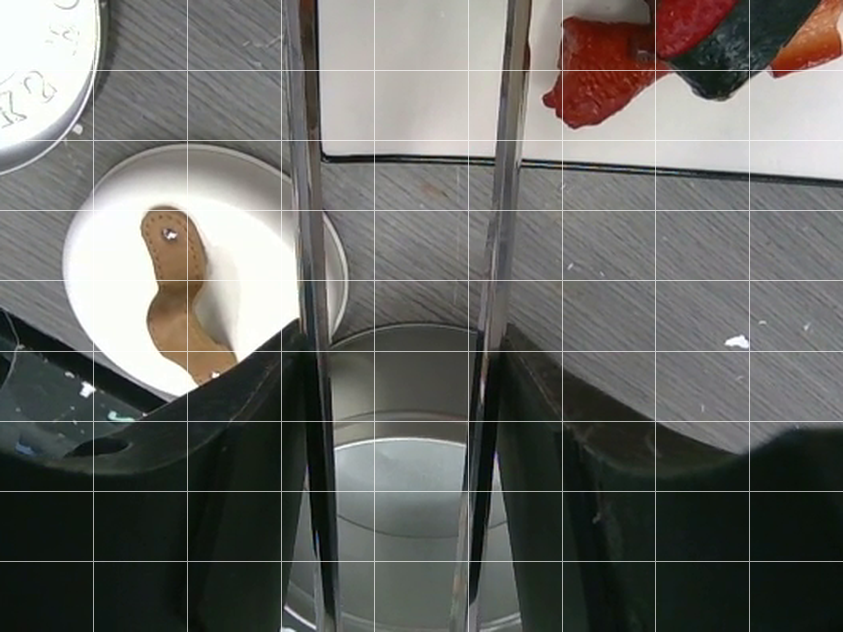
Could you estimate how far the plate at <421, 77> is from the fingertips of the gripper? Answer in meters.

0.088 m

